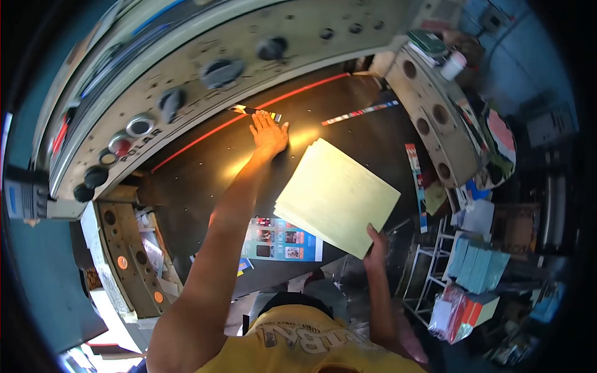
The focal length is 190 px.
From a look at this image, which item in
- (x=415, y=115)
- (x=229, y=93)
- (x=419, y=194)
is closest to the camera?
(x=229, y=93)

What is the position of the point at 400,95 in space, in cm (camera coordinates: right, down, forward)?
(32.2, -25.5, 46.0)

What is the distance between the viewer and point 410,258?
1.313 metres

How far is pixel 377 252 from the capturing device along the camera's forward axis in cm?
43.8

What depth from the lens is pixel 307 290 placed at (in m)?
0.753

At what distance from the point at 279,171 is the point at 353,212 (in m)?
0.282

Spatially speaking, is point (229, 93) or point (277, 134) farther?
point (277, 134)

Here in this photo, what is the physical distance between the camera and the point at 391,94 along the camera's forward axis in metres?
0.575

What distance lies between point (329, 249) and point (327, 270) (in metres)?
0.968

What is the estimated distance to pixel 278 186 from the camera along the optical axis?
25.16 inches

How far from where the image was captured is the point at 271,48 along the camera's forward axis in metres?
0.153

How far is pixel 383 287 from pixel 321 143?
43.2cm

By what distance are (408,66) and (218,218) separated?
565mm

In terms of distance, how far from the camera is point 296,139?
601 millimetres

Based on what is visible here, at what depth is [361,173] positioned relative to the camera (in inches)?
19.48

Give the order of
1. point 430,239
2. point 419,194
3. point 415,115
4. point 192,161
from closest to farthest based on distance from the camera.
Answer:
point 415,115, point 419,194, point 192,161, point 430,239

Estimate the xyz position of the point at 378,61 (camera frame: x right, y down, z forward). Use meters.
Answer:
(0.251, -0.347, 0.437)

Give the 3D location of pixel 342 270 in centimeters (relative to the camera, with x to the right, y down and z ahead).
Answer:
(39.1, 69.8, 133.3)

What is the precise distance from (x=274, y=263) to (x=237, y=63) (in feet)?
1.748

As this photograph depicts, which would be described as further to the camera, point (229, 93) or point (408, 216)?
point (408, 216)

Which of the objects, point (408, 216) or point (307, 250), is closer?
point (307, 250)

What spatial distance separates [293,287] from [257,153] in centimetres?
131.5

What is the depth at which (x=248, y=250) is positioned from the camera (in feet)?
1.814
